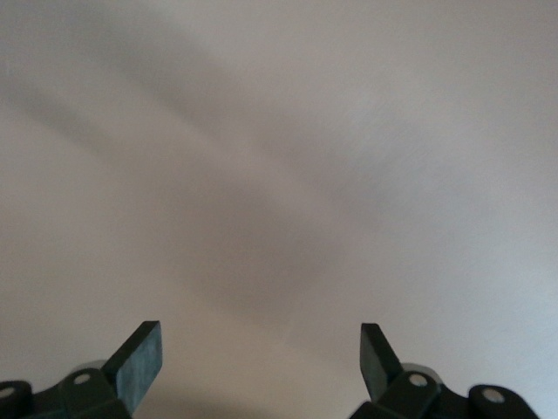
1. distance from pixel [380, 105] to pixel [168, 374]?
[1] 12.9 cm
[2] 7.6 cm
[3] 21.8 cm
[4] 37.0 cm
[4] 37.0 cm
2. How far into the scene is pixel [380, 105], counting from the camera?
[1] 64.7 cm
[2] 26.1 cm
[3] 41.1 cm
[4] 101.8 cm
[2] 26.1 cm
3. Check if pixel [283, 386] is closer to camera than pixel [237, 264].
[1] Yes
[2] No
[2] No
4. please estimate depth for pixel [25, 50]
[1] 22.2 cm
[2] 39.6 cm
[1] 22.2 cm
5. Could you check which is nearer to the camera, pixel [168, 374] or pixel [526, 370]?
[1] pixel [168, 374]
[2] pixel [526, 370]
[1] pixel [168, 374]
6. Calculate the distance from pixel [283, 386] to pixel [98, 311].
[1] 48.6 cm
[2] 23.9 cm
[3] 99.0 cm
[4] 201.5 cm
[2] 23.9 cm
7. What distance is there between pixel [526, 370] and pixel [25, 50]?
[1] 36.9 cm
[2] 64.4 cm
[2] 64.4 cm
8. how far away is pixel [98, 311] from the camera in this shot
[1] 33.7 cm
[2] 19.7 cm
[1] 33.7 cm
